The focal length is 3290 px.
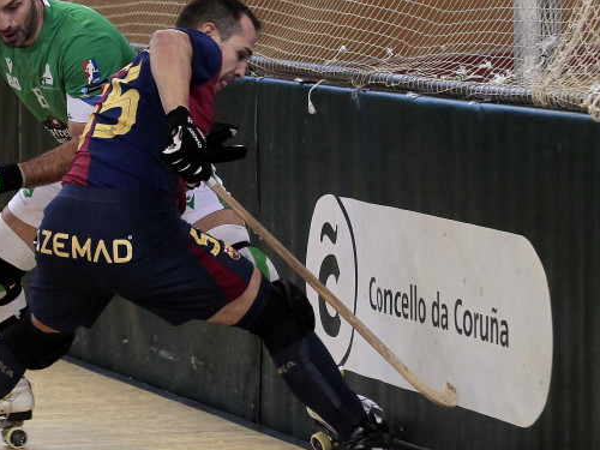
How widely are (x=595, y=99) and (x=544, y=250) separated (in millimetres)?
616

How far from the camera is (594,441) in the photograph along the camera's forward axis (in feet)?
34.0

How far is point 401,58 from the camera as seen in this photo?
44.6 ft

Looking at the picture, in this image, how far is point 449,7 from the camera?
46.7 feet

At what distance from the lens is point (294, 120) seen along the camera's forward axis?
13881 mm

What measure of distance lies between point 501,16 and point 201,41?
2.84 m

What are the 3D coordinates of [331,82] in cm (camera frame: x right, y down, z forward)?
(13, -59, 1353)

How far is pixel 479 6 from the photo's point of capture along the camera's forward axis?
530 inches

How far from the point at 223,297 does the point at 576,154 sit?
1.25 meters

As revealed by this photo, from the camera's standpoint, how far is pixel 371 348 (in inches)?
502

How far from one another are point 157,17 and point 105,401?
11.1 feet

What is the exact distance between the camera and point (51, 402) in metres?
15.0

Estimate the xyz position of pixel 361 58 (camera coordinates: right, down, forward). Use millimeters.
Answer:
(270, -728, 14368)

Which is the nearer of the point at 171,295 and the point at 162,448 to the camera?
the point at 171,295

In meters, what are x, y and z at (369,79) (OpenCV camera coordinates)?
(0.27, -0.57, 12.94)

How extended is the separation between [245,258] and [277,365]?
1.28ft

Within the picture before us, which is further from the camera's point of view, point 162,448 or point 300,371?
point 162,448

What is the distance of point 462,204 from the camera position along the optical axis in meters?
11.7

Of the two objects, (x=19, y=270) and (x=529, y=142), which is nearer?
(x=529, y=142)

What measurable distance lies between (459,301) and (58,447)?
7.51ft

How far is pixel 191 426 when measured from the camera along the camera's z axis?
14.1 metres
